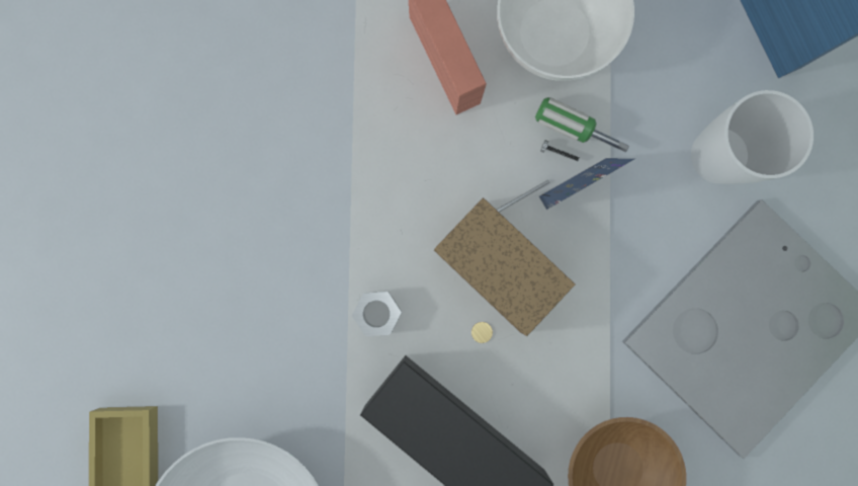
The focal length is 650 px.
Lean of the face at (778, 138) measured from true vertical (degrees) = 6°
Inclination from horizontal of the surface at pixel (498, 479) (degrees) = 0°
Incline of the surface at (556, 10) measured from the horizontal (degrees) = 0°
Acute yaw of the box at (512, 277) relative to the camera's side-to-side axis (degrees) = 43°
